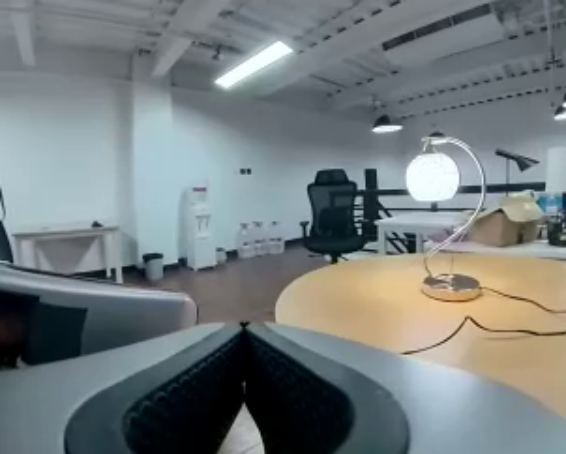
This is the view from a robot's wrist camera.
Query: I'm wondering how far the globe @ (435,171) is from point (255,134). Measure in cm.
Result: I get 415.6 centimetres.
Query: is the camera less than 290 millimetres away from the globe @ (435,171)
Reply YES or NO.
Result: NO.
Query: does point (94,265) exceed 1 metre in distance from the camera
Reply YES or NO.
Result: YES.
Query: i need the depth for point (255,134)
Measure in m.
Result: I'd estimate 4.480 metres.
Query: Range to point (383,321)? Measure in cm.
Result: Roughly 60.7 centimetres.
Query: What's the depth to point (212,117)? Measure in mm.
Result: The depth is 3943 millimetres.
